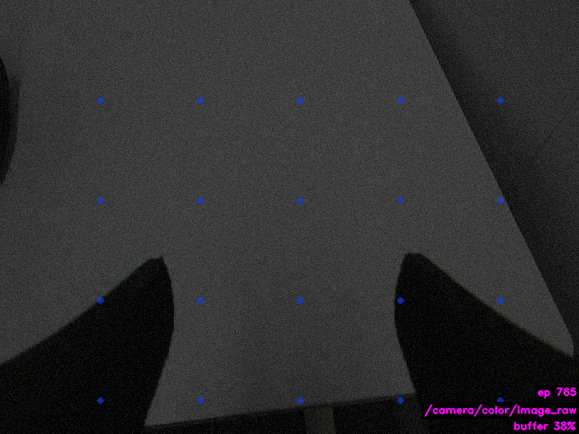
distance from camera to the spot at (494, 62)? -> The distance between the lens and the spot at (494, 62) is 46.1 centimeters.
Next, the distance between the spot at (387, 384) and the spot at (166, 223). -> The 3D distance between the spot at (387, 384) and the spot at (166, 223) comes to 21.2 centimeters.
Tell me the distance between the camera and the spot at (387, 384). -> In this image, the depth of the spot at (387, 384) is roughly 31.1 centimeters.
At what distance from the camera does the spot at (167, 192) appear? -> Looking through the camera, the spot at (167, 192) is about 38.9 centimeters away.
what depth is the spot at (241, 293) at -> Along the camera's viewing axis, the spot at (241, 293) is 34.1 centimeters out.
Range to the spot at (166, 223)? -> The camera's distance to the spot at (166, 223) comes out to 37.2 centimeters.
